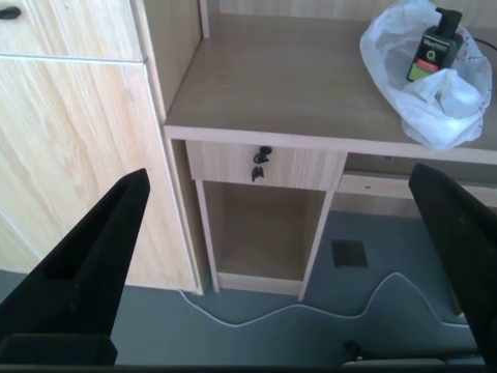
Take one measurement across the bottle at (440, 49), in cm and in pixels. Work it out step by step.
Physical size ≈ 6.1 cm
Edges: (421, 40), (455, 57)
Apparent size = sqrt((455 - 421)^2 + (57 - 40)^2) = 38 px
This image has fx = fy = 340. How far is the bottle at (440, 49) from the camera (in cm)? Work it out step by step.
Distance from the camera = focal length * physical size / apparent size = 340 * 6.1 / 38 = 54.6 cm
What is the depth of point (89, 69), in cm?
47.9
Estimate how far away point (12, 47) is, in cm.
46.4
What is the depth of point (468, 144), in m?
0.525
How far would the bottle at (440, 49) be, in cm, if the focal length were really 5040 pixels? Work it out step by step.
Distance from the camera = focal length * physical size / apparent size = 5040 * 6.1 / 38 = 809.1 cm
